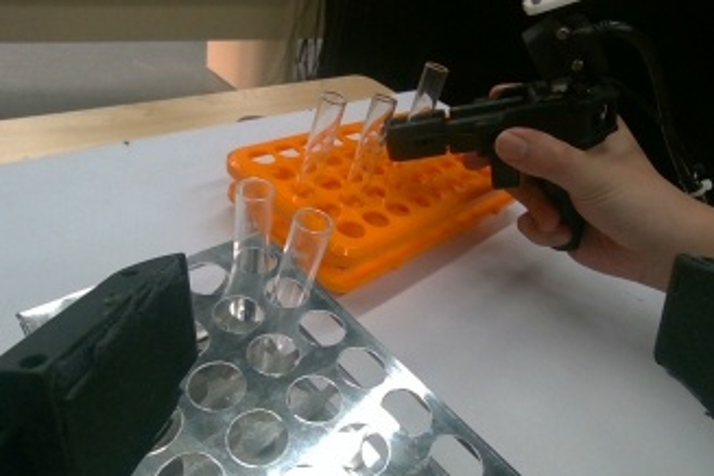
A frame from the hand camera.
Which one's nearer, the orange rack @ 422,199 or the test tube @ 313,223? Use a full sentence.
Depth-wise, of the orange rack @ 422,199 and the test tube @ 313,223, the nearer is the test tube.
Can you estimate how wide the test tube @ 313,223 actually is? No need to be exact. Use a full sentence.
A gripper closing on the test tube @ 313,223 needs an opening of about 14 mm.
